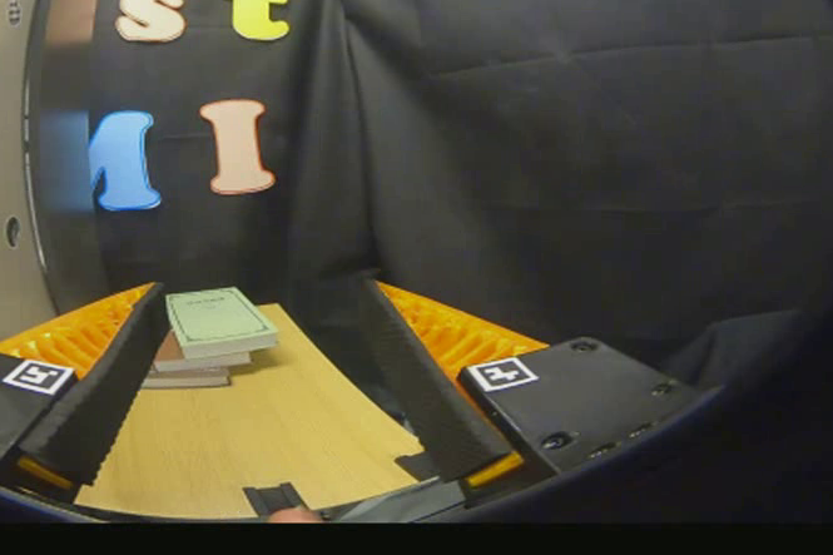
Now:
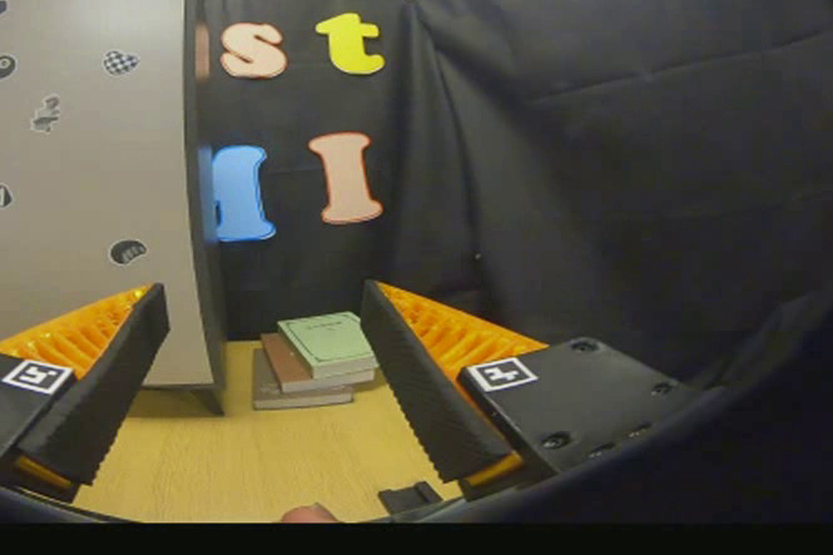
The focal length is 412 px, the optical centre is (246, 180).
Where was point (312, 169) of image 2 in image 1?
[201, 136]
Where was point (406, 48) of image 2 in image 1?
[316, 16]
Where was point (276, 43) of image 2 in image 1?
[176, 7]
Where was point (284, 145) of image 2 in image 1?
[174, 111]
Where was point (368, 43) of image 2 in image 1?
[275, 9]
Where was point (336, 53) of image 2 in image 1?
[239, 18]
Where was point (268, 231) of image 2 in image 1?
[153, 200]
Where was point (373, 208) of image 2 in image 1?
[264, 179]
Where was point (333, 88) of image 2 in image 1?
[231, 54]
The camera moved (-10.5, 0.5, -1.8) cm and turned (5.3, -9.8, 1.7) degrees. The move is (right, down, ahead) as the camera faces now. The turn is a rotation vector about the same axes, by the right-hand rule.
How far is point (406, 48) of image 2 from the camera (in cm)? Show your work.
Same point in image 1: (316, 16)
Lens distortion: too large to triangulate
Estimated depth ≈ 105.8 cm
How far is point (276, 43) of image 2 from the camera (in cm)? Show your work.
Same point in image 1: (176, 7)
Lens distortion: too large to triangulate
Estimated depth ≈ 106.8 cm
